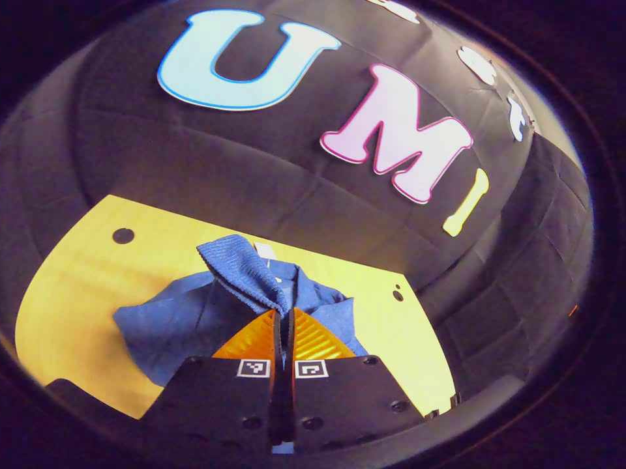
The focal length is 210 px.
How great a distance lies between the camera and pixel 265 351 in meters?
0.084

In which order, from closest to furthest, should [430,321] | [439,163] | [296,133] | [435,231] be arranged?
[296,133] < [439,163] < [435,231] < [430,321]

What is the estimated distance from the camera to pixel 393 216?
593mm

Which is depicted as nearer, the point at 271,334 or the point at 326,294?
the point at 271,334

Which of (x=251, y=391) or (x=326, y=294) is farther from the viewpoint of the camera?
(x=326, y=294)

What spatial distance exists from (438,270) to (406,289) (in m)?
0.158

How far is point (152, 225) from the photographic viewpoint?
1.325 ft

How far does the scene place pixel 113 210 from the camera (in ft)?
1.116

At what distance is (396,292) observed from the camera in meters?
0.652

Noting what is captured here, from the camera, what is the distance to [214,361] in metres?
0.065

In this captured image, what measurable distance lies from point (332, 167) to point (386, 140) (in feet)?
0.486

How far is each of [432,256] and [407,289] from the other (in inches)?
6.58

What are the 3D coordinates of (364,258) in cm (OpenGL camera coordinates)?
(17.9, -9.5, -70.4)

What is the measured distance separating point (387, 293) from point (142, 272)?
26.69 inches

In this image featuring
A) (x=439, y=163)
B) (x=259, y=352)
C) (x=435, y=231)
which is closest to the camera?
(x=259, y=352)

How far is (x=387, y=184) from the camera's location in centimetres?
50.2

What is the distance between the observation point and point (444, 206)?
57.9cm

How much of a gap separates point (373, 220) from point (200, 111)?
536mm

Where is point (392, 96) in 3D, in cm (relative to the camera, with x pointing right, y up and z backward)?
(18.3, 33.4, -32.9)

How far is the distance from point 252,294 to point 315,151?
0.368m

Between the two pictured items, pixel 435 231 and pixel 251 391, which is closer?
pixel 251 391

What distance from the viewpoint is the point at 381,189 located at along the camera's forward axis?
0.512 metres

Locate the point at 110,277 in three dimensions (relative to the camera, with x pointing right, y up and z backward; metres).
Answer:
(-0.393, -0.095, -0.256)
